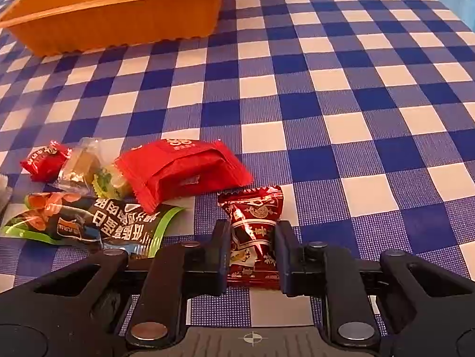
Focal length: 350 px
(1) Give me the depth of the orange tray. Answer in inches. Roughly is fine. Just the number.
Solution: 12
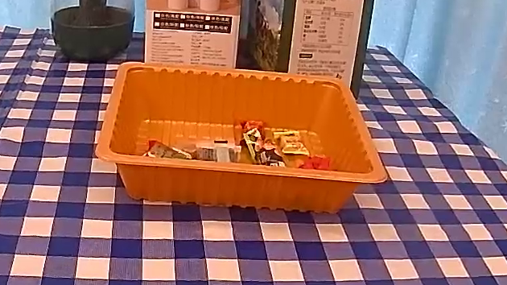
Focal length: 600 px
(2) Give me the depth of the orange plastic tray. Answer in inches. Roughly is fine. Just the number.
Solution: 29
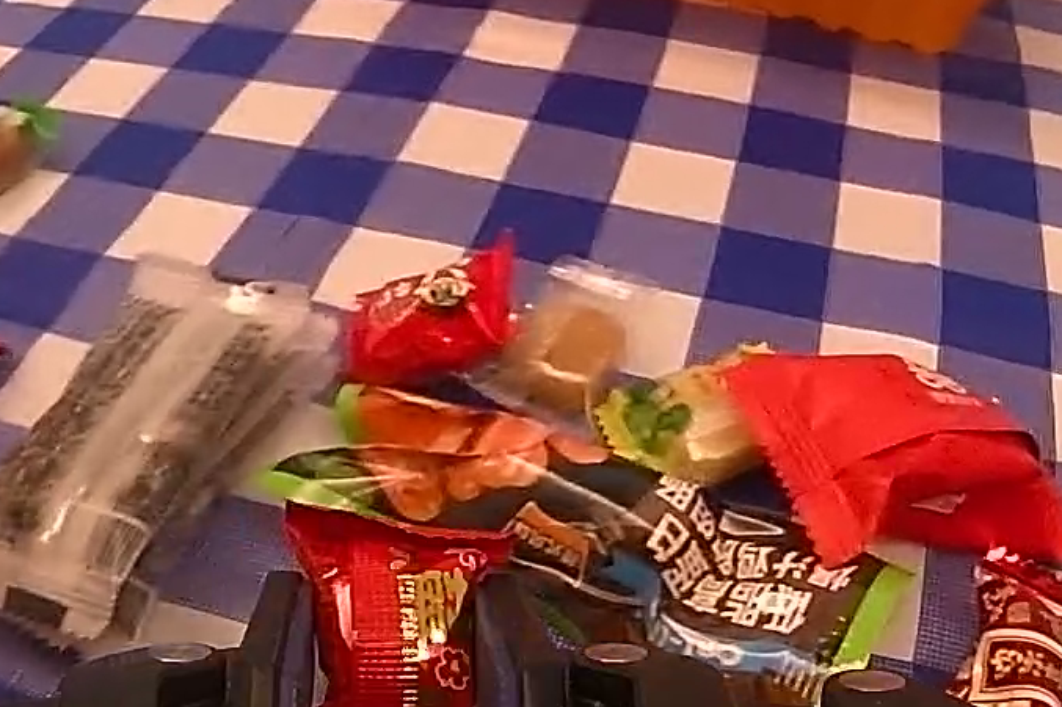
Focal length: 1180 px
(3) Give me the depth of the red cake packet at (877, 450). Answer in inches. Roughly is fine. Just the number.
Solution: 8
